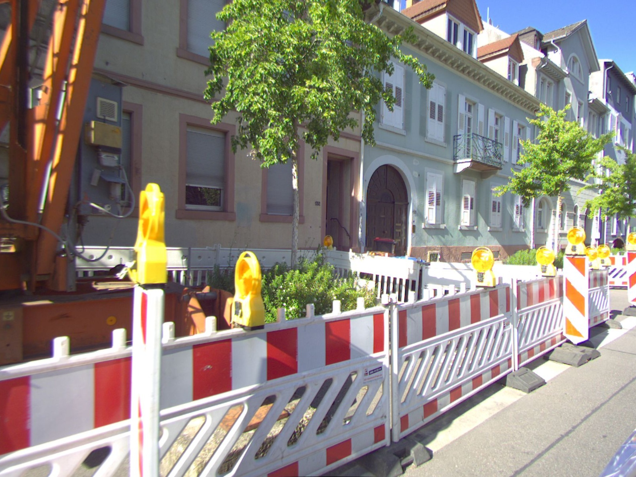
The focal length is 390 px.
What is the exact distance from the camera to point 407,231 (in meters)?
15.0

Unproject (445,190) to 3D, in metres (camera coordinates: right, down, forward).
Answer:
(5.31, -1.91, 16.28)

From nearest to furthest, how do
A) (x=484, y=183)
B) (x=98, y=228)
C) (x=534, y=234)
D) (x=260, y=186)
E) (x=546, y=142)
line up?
1. (x=98, y=228)
2. (x=260, y=186)
3. (x=546, y=142)
4. (x=484, y=183)
5. (x=534, y=234)

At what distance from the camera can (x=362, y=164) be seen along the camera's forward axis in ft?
42.3

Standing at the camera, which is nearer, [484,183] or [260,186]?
[260,186]

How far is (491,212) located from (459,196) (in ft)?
10.0

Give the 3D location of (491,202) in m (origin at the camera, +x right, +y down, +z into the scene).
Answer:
(8.47, -1.67, 18.92)

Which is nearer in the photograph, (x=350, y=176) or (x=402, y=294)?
(x=402, y=294)

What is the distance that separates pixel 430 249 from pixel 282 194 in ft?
23.7

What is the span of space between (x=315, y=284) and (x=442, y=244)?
11243 mm

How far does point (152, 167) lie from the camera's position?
8.79m

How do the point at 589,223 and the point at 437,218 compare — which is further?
the point at 589,223

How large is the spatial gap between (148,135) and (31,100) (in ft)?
20.5

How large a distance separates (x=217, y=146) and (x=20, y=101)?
725cm

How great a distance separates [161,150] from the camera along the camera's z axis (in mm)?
8876

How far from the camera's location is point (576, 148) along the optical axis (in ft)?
48.3

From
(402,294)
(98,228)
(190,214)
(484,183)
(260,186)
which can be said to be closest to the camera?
(402,294)

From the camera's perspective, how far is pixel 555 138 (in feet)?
47.6

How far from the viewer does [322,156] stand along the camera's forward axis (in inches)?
469

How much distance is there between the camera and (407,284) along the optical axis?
22.9ft

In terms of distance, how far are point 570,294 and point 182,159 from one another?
26.3ft

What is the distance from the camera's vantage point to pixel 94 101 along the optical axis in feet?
10.0

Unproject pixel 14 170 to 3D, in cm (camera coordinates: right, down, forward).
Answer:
(-217, -47, 289)
